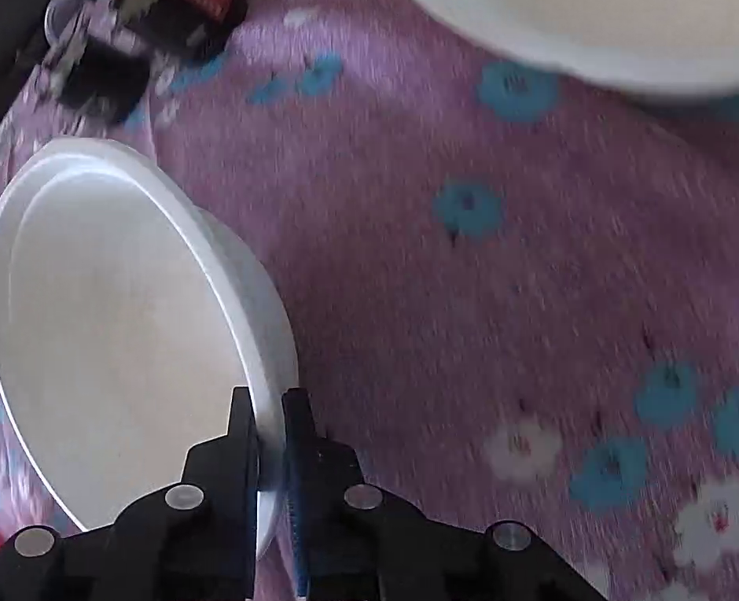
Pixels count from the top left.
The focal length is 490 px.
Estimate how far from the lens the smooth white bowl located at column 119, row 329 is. Approximately 0.160 m
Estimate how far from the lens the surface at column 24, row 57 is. Approximately 1.042 m
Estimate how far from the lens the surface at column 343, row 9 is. Approximately 0.186 m
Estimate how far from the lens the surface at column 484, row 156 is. Approximately 0.147 m
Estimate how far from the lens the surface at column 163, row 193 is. Approximately 0.100 m
